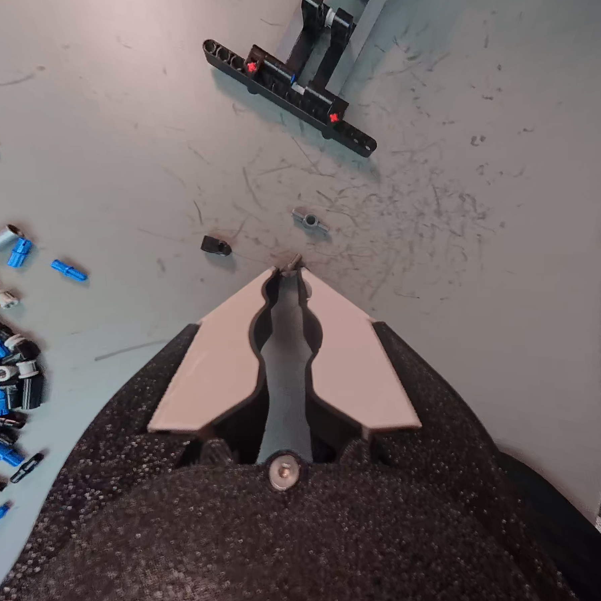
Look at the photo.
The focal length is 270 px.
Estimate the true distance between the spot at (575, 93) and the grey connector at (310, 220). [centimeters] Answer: Approx. 19.1 centimeters.
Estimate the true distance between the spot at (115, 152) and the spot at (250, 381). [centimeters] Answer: Approx. 15.1 centimeters.
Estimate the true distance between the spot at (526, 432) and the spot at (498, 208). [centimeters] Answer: Approx. 14.6 centimeters.
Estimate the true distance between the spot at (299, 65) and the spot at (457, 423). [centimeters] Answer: Approx. 18.0 centimeters.
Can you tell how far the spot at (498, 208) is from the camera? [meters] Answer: Approx. 0.172 meters.
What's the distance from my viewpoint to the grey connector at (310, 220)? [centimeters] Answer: Approx. 15.5 centimeters.
